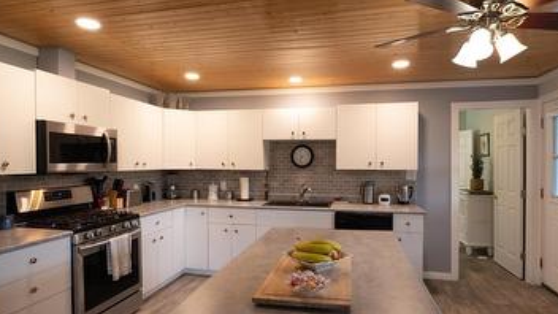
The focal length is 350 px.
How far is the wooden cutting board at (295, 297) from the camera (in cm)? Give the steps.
Edge pixels: (254, 293), (352, 300)
Actual span: about 37.0 cm
Span in the image = sqrt((352 - 254)^2 + (300 - 293)^2) = 98 px
Distance = focal length * actual span / span in the image = 350 * 37.0 / 98 = 132.1 cm
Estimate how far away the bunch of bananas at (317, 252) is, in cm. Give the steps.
Edge pixels: (289, 252), (343, 252)
Actual span: about 26.3 cm
Span in the image = 343 - 289 = 54 px
Distance = focal length * actual span / span in the image = 350 * 26.3 / 54 = 170.5 cm
